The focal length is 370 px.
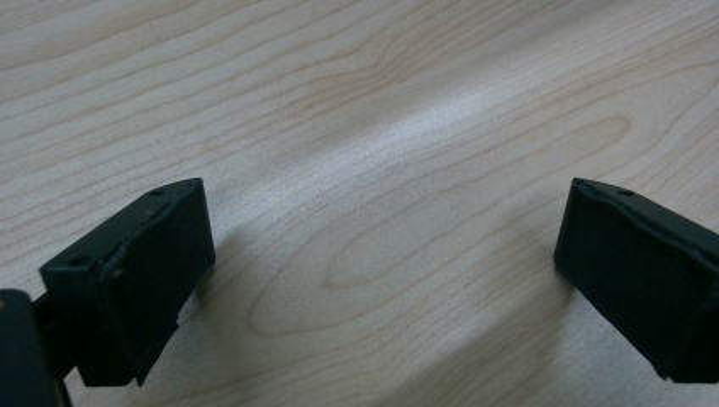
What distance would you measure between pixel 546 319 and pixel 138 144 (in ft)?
0.422

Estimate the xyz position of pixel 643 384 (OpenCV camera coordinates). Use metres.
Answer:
(0.070, 0.045, 0.090)

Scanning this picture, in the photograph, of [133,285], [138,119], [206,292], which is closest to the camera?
[133,285]

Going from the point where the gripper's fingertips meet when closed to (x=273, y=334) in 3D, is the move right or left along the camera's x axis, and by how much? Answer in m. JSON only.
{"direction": "left", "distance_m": 0.032}

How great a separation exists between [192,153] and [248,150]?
1.7cm

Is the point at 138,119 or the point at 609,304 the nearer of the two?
the point at 609,304

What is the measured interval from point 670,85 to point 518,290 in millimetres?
97

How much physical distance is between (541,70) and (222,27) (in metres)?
0.116

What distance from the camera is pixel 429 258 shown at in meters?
0.101

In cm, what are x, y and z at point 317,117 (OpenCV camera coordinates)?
(-1.3, -2.8, 11.9)

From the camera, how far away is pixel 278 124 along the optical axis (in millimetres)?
118

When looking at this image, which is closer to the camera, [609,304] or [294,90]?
[609,304]

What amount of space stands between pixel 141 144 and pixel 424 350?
0.103 metres

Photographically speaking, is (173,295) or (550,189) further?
(550,189)

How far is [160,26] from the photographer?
0.437 ft

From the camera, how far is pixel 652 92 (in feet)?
0.415

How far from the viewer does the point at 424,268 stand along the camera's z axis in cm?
10.0

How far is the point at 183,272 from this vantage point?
0.075 metres

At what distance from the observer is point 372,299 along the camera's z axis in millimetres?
97

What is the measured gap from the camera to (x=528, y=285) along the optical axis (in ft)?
0.325

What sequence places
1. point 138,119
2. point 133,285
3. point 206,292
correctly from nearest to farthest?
1. point 133,285
2. point 206,292
3. point 138,119

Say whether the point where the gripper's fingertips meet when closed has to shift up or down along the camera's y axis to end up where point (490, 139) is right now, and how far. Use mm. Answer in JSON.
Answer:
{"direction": "up", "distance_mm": 22}

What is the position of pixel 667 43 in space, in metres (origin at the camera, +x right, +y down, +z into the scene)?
(0.114, -0.060, 0.136)

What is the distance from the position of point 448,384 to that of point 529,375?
0.067ft

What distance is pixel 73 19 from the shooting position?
134 mm

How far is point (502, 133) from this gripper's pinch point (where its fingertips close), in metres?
0.044

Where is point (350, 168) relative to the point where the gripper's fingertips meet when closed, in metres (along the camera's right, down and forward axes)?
(-0.013, -0.013, 0.000)
